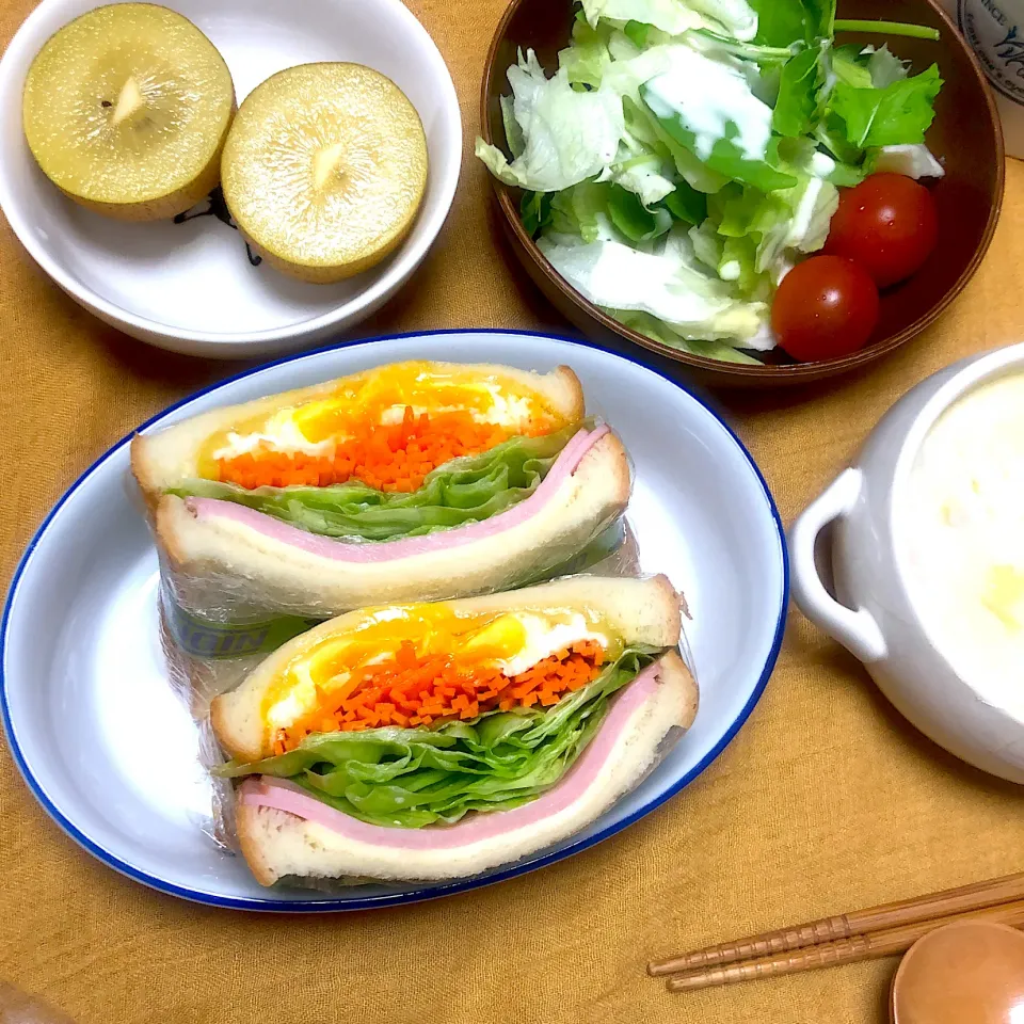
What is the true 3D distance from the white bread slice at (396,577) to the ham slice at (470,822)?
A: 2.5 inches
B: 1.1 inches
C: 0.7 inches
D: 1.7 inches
A
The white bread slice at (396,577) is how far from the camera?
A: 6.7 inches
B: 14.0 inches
B
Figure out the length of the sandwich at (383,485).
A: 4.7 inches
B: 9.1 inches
A
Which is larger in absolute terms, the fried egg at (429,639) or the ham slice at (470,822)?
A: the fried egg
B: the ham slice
B
